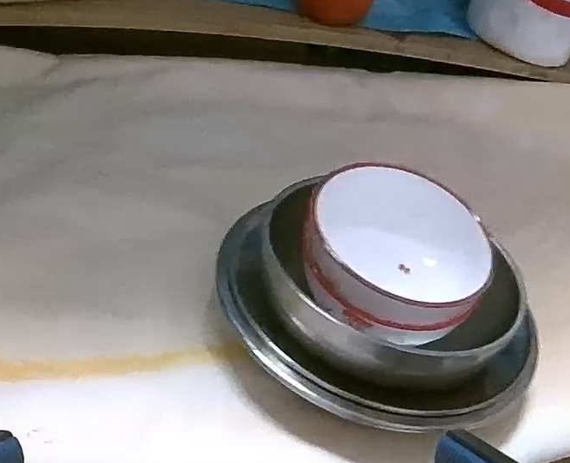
Query: Tell me which of the cloth-covered table seen at (17, 241) and the steel bowl seen at (401, 356) is more distant from the lens.
[A] the steel bowl
[B] the cloth-covered table
Result: [B]
Query: What's the camera depth reading for the steel plate seen at (266, 352)?
[A] 21 in
[B] 11 in
[C] 15 in
[D] 30 in
Result: [B]
Query: distance camera the spot at pixel (336, 145)
[A] 19 in
[B] 11 in
Result: [A]
Query: Is the gap between the camera and the spot at pixel (263, 314) smaller than 20 in?
[A] No
[B] Yes
Result: [B]
Query: Let me know the depth of the spot at pixel (223, 223).
[A] 45 in
[B] 14 in
[C] 25 in
Result: [B]
Query: For the spot at pixel (397, 227) and the spot at pixel (165, 405), whose distance to the camera is larger?
[A] the spot at pixel (397, 227)
[B] the spot at pixel (165, 405)
Result: [A]
